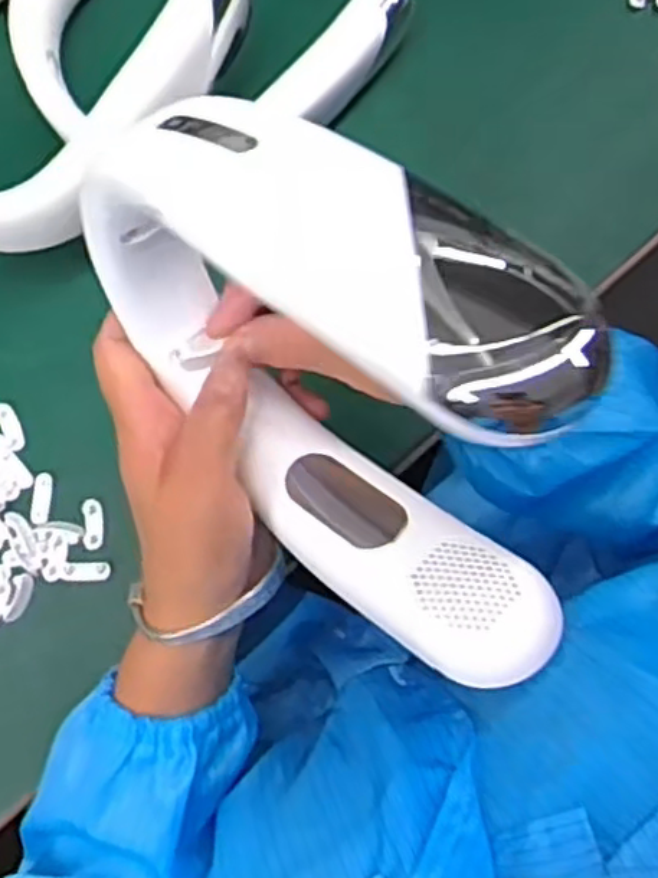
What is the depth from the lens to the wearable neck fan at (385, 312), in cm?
32.5
